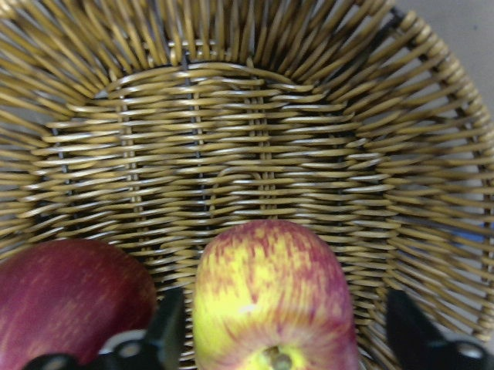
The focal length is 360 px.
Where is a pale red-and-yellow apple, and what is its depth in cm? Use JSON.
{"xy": [273, 308], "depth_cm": 13.2}
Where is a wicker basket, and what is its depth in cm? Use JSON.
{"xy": [170, 122], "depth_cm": 19.1}
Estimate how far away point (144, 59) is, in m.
0.180
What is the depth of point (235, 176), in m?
0.199
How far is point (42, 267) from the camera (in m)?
0.155
